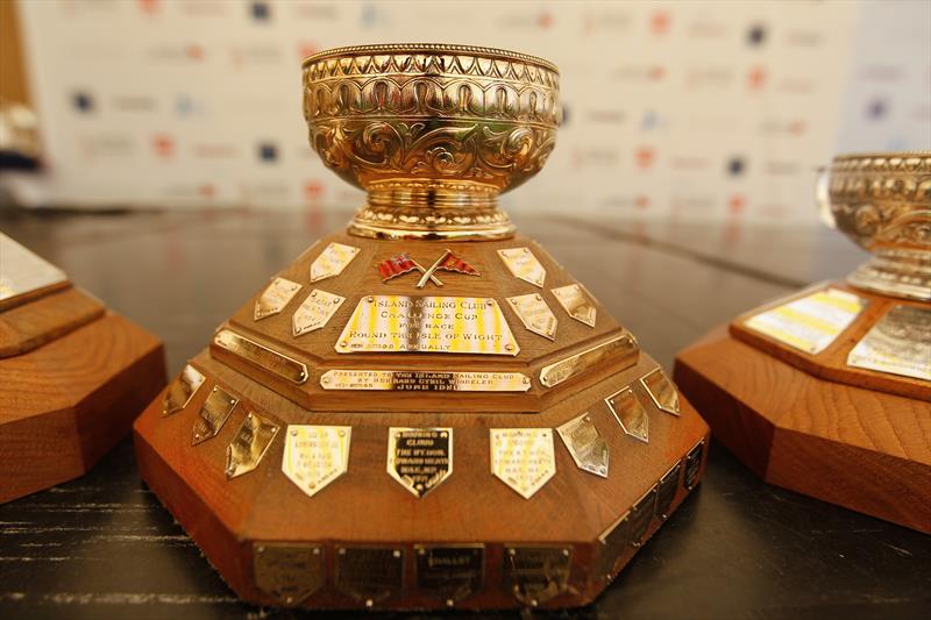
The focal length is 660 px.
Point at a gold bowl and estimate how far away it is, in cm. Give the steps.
Pixel: (431, 133)
Edges: (307, 121), (554, 144)
Apparent span = √((554 - 307)² + (144 - 121)²) = 248 px
Real span ≈ 14.8 cm
Distance = focal length × real span / apparent span = 660 × 14.8 / 248 = 39.4 cm
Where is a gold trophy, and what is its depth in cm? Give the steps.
Pixel: (424, 375)
Edges: (405, 607), (452, 49)
Apparent span = √((452 - 405)² + (607 - 49)²) = 560 px
Real span ≈ 31.2 cm
Distance = focal length × real span / apparent span = 660 × 31.2 / 560 = 36.8 cm
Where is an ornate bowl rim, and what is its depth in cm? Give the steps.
Pixel: (426, 50)
Edges: (307, 57), (559, 71)
Apparent span = √((559 - 307)² + (71 - 57)²) = 252 px
Real span ≈ 14.2 cm
Distance = focal length × real span / apparent span = 660 × 14.2 / 252 = 37.2 cm
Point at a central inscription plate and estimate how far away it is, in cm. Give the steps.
Pixel: (425, 382)
Edges: (320, 379), (530, 382)
Apparent span = √((530 - 320)² + (382 - 379)²) = 210 px
Real span ≈ 11.2 cm
Distance = focal length × real span / apparent span = 660 × 11.2 / 210 = 35.2 cm
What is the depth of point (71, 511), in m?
0.411
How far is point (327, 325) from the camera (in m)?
0.376
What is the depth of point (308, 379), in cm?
35.4
